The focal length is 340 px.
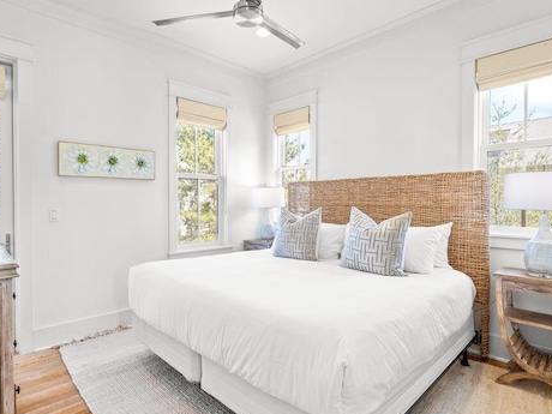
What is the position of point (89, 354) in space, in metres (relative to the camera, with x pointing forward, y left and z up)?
(2.64, 1.53, -1.20)

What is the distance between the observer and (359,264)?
101 inches

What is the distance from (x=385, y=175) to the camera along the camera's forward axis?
354 centimetres

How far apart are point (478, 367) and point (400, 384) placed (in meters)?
1.38

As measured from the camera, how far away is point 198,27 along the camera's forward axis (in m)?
3.32

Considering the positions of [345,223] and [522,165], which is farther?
[345,223]

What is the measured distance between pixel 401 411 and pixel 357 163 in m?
2.56

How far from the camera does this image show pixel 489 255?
282 cm

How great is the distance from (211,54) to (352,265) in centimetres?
296

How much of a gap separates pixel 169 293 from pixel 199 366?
474mm

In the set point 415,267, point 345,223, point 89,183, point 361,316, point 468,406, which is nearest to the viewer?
point 361,316

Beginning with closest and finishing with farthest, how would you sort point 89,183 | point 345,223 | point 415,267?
point 415,267 → point 89,183 → point 345,223

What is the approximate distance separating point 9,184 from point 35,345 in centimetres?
138

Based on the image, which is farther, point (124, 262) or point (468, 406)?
point (124, 262)

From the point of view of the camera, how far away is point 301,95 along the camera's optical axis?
4.28 metres

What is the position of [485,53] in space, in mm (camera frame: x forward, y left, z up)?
(2916, -1701, 1257)

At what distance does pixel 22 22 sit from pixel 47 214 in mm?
1618

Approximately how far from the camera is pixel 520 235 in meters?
2.78

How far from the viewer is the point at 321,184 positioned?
13.0ft

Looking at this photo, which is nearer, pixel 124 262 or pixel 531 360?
pixel 531 360

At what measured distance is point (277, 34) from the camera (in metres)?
2.53

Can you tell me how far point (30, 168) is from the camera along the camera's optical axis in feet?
8.87

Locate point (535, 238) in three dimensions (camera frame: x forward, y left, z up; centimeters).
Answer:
(243, -174, -21)
